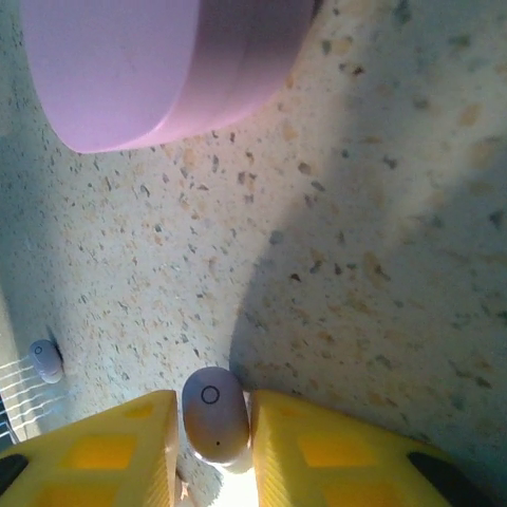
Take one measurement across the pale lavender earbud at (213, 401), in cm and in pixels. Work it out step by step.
Real size ~ 2.0 cm
Endpoints: (211, 366), (219, 463)
Size in pixels = sqrt((219 - 211)**2 + (463 - 366)**2) = 97 px
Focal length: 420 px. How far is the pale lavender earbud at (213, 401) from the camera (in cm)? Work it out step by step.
Distance = focal length * real size / size in pixels = 420 * 2.0 / 97 = 8.7 cm
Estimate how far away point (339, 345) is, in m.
0.073
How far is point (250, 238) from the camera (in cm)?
8.3
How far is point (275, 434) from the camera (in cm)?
6.9
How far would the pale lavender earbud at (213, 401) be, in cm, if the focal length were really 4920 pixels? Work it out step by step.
Distance = focal length * real size / size in pixels = 4920 * 2.0 / 97 = 101.4 cm
